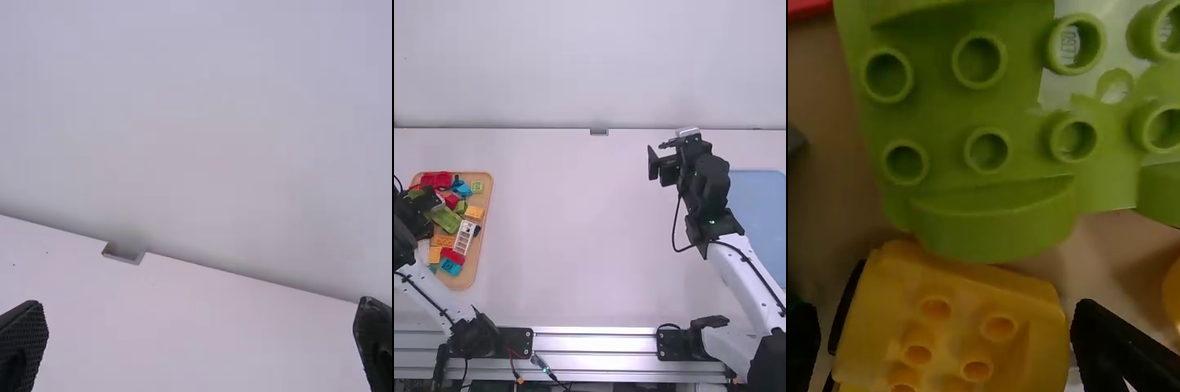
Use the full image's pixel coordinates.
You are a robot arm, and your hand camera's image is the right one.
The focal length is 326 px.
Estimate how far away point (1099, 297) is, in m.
0.11
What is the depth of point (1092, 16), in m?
0.05
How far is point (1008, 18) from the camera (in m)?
0.05
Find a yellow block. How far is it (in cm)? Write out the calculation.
Position in the image: (1033, 340)
Edges: (845, 319), (1066, 319)
Span in pixels = 1066 − 845 = 221 px
Actual span ≈ 5.7 cm
Depth = focal length × actual span / span in pixels = 326 × 5.7 / 221 = 8.4 cm
